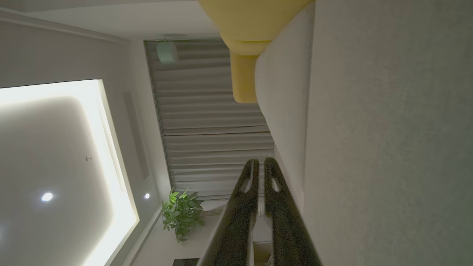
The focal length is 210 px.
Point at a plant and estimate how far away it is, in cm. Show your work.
Location: (180, 211)
Edge pixels: (163, 228), (198, 199)
Span in the image = √((198 - 163)² + (228 - 199)²) = 45 px
Actual span ≈ 74.3 cm
Depth = focal length · actual span / span in the image = 210 · 74.3 / 45 = 346.7 cm
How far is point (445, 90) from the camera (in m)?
0.118
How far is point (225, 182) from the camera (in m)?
4.355
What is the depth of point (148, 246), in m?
3.286
